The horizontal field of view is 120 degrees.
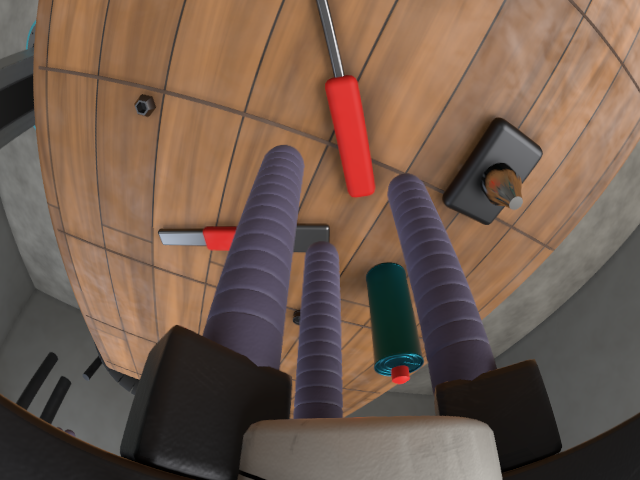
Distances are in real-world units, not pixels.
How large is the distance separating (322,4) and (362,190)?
187mm

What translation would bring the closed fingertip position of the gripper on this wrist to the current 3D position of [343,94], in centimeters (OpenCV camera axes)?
(1.3, -10.9, 11.0)

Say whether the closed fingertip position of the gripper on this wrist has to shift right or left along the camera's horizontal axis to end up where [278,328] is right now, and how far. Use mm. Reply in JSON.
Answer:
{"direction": "left", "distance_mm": 16}

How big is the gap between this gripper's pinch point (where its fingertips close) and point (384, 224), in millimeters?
236

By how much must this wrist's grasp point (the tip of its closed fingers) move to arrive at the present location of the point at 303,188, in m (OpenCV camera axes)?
(-0.026, -0.038, 0.196)

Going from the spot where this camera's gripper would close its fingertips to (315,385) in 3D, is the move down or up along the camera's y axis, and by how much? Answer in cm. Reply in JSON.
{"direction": "down", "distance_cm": 6.8}

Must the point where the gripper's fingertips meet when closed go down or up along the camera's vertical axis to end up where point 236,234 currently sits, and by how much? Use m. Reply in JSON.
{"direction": "down", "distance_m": 0.018}

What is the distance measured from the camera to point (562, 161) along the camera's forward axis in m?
0.29

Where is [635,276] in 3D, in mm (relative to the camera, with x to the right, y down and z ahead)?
(2068, 239, 1235)

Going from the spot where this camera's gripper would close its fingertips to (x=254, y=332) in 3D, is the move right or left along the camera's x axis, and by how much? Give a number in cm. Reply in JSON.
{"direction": "left", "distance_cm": 2.0}

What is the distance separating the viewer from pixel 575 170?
29.5cm

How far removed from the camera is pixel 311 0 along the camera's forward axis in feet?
0.68

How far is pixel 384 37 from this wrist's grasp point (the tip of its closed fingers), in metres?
0.19

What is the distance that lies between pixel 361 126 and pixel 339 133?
0.071ft

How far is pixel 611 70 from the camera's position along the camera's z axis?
20.2 cm

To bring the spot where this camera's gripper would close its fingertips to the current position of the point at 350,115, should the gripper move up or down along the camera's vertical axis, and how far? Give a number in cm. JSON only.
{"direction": "up", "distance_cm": 9.4}

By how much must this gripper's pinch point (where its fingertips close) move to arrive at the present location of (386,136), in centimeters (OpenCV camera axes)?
(5.9, -8.5, 15.3)

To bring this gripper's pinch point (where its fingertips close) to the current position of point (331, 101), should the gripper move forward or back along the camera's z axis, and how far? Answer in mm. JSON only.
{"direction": "forward", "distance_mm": 116}

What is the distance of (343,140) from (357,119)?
25 millimetres

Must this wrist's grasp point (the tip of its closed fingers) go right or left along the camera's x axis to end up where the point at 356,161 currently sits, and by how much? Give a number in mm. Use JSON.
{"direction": "right", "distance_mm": 28}
